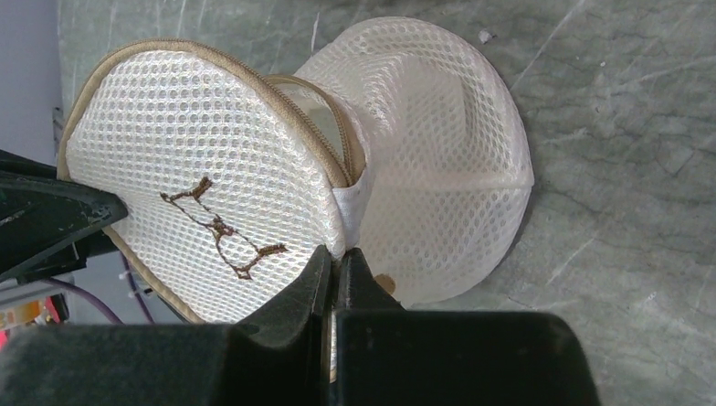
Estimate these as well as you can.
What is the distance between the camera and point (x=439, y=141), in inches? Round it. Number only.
7

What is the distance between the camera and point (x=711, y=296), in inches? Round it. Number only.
6

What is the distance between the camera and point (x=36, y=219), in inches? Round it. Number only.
8

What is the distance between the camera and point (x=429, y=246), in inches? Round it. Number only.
7

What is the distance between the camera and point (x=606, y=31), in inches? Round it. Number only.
6

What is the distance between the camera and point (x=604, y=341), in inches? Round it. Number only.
7

